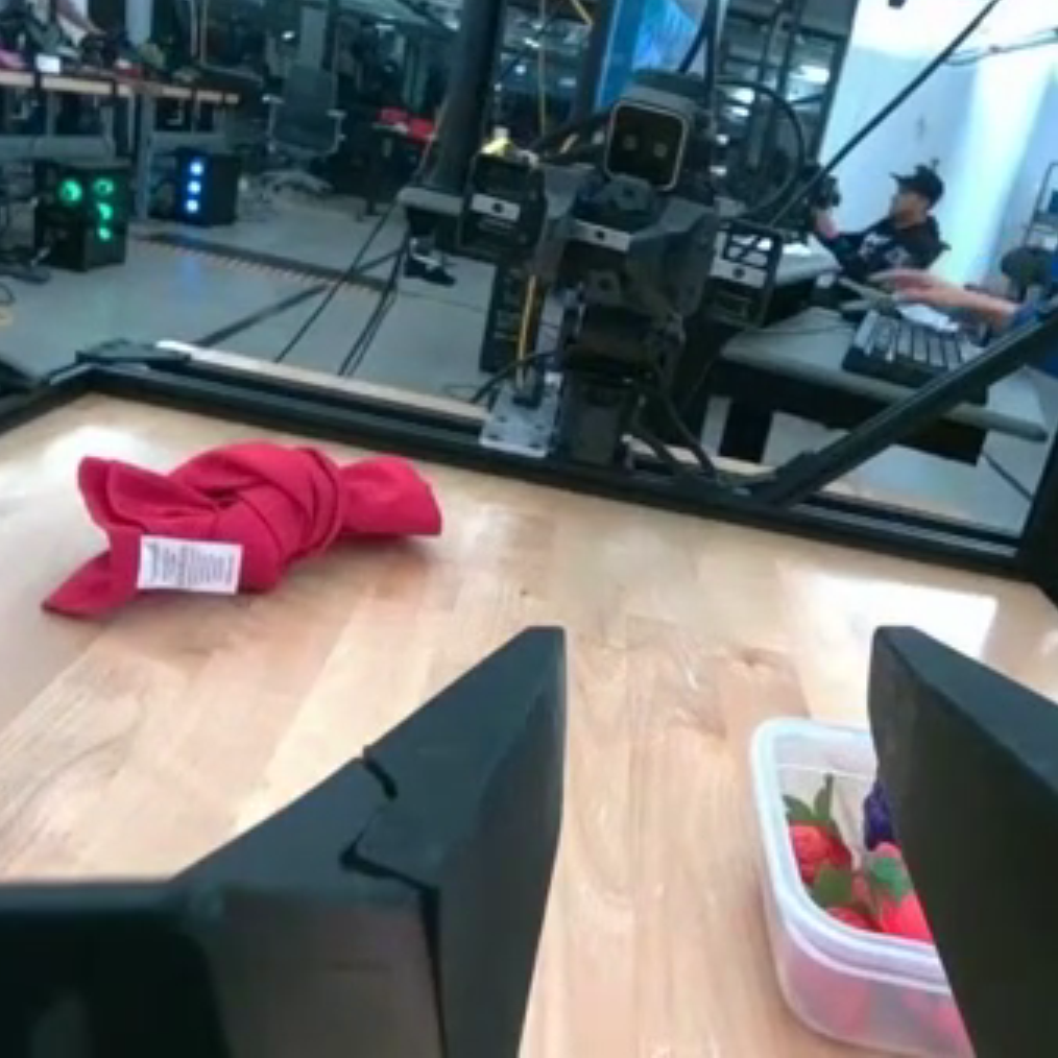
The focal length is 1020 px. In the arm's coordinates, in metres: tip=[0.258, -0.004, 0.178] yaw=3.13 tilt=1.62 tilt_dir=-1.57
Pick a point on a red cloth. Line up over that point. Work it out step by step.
Red cloth: at (261, 496)
Spot straight below the gripper: below the picture
Offset right in the picture ≈ -0.177 m
Offset up in the picture ≈ 0.388 m
Picture right, in the arm's axes = (cos(yaw), sin(yaw)) = (cos(3.13), sin(3.13)) = (-1.000, 0.012)
Picture up, in the arm's axes = (-sin(yaw), cos(yaw)) = (-0.012, -1.000)
Move = offset right × picture right + offset up × picture up = -0.177 × (-1.000, 0.012) + 0.388 × (-0.012, -1.000) = (0.172, -0.390) m
New position = tip + move = (0.258, -0.004) + (0.172, -0.390) = (0.430, -0.394) m
Length of the move = √(0.172² + (-0.390)²) = 0.426 m
Lined up already (within 0.02 m)? 0.426 ≥ 0.02, so no
